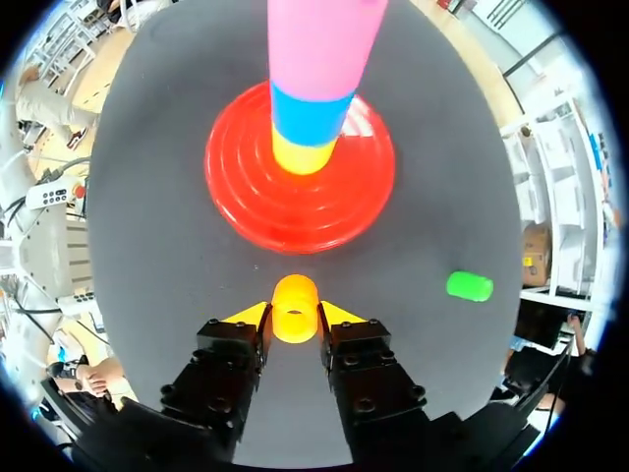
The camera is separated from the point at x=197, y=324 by seventeen centimetres.
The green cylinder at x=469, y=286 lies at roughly sixteen centimetres from the camera.
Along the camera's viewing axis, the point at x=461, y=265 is nineteen centimetres out.
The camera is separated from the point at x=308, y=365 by eighteen centimetres.
